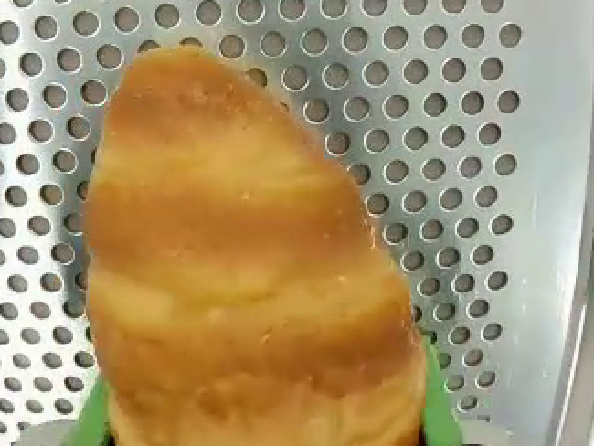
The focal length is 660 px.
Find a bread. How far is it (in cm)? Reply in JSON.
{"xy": [258, 348], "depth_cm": 9.5}
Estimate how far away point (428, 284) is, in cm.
14.5
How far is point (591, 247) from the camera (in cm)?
14.0
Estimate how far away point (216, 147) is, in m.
0.097
